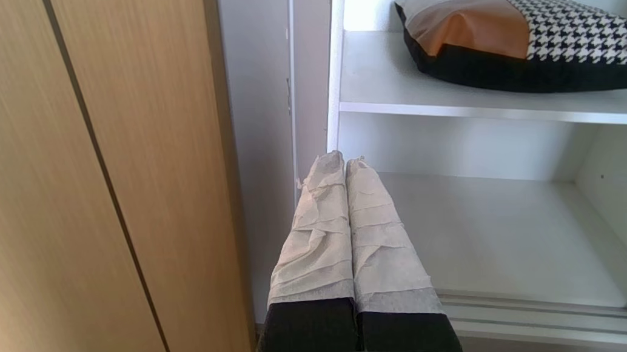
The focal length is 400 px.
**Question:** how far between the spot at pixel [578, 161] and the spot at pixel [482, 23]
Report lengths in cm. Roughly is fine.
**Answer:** approx. 78 cm

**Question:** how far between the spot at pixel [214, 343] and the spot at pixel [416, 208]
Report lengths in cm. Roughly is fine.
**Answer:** approx. 69 cm

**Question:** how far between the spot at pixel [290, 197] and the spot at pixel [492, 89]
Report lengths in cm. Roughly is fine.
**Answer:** approx. 40 cm

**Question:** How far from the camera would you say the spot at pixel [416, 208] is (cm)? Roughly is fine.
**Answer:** approx. 112 cm

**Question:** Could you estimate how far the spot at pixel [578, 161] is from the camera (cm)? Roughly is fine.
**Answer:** approx. 119 cm

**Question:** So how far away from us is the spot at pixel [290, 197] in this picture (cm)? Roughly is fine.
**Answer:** approx. 61 cm

